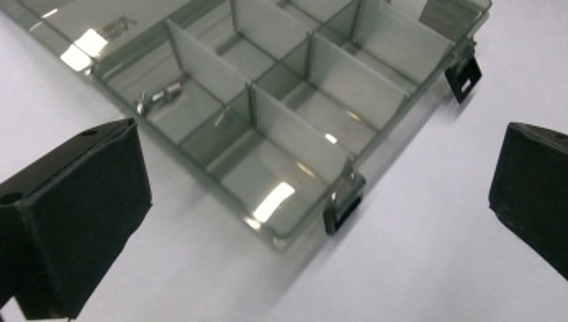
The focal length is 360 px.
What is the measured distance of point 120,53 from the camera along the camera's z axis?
0.613 feet

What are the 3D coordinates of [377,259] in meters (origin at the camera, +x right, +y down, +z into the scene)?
(0.048, 0.051, 0.180)

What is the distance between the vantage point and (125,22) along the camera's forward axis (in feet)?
0.74

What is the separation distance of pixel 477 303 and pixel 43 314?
0.598ft

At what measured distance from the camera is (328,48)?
195 millimetres

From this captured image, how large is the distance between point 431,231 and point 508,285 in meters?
0.05

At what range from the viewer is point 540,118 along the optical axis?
22.5cm

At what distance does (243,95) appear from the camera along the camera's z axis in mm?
178

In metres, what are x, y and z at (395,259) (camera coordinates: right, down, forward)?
(0.058, 0.051, 0.181)

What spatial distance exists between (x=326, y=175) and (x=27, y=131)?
0.17 m

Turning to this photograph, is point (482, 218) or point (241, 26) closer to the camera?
point (482, 218)

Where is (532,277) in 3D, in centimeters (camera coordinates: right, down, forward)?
(13.1, 6.1, 17.9)

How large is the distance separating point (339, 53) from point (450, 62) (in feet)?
0.22

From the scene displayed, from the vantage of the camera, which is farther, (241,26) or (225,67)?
(241,26)

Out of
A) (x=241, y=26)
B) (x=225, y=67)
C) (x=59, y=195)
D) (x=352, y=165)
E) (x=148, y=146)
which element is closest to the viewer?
(x=59, y=195)

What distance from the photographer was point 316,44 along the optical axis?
7.83 inches

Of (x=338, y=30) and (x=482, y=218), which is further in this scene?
(x=338, y=30)

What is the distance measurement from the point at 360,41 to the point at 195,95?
11.6cm

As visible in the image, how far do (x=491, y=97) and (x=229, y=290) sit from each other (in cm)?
20.5

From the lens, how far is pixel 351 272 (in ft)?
0.58

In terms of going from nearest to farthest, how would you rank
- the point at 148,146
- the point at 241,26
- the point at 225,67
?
1. the point at 225,67
2. the point at 148,146
3. the point at 241,26

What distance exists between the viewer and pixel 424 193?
198 mm

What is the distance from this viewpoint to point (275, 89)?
0.671 ft
